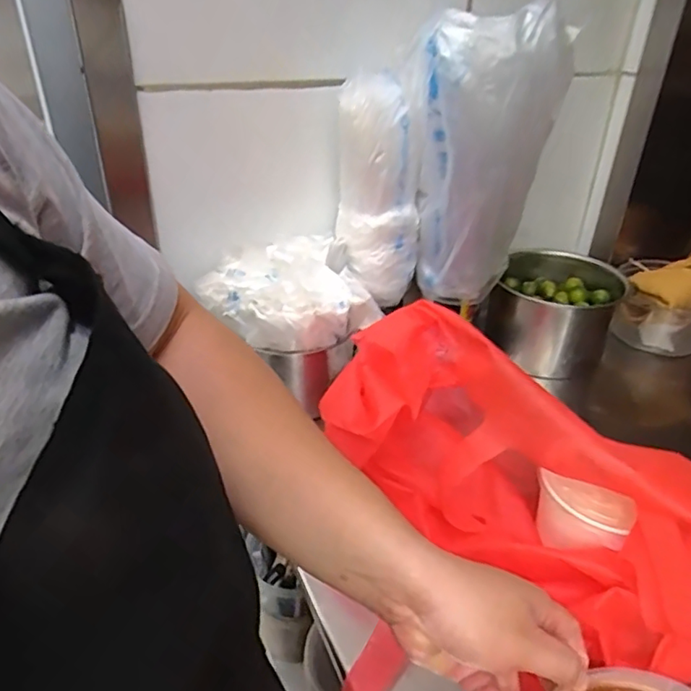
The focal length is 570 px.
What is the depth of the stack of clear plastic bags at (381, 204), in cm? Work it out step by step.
Endpoints: (382, 72), (382, 308)
Physical size ≈ 26.2 cm
Size in pixels = 308 - 72 = 236 px
Distance from the camera = focal length · physical size / size in pixels = 570 · 26.2 / 236 = 63.3 cm
